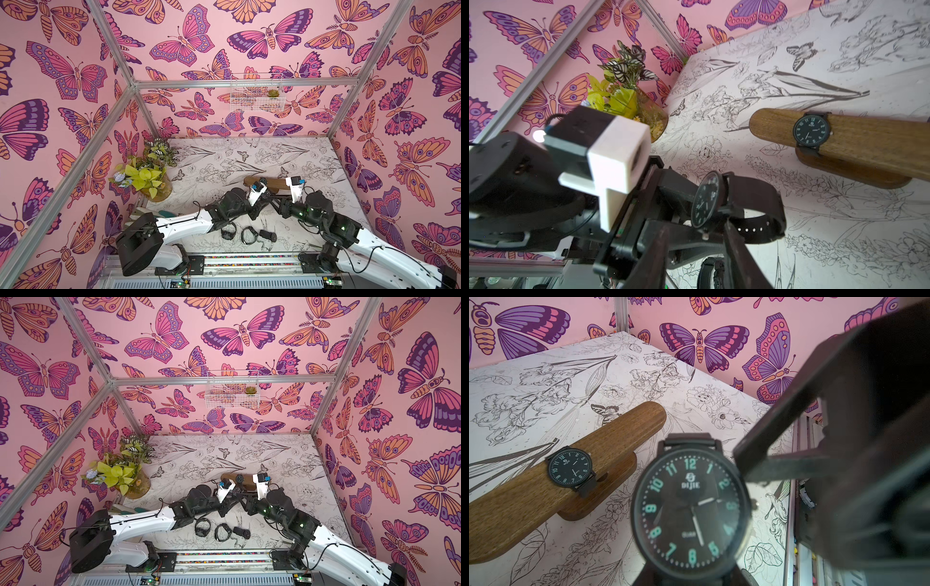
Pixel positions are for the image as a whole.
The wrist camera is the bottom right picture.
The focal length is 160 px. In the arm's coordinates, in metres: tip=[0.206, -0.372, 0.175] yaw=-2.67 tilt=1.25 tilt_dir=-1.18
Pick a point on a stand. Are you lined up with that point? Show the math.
Stand: at (618, 430)
Going straight down, the gripper lands at: (664, 572)
Gap right in the image ≈ -0.090 m
Gap up in the image ≈ 0.139 m
Image right, in the arm's axes = (cos(yaw), sin(yaw)) = (cos(-2.67), sin(-2.67)) = (-0.891, -0.454)
Image up, in the arm's axes = (-sin(yaw), cos(yaw)) = (0.454, -0.891)
Move = gap right * image right + gap up * image up = -0.090 * (-0.891, -0.454) + 0.139 * (0.454, -0.891) = (0.143, -0.083) m
New position = tip + move = (0.206, -0.372) + (0.143, -0.083) = (0.349, -0.455) m
Length of the move = sqrt(0.143^2 + (-0.083)^2) = 0.165 m
Lined up (within 0.02 m)? 0.165 >= 0.02, so no
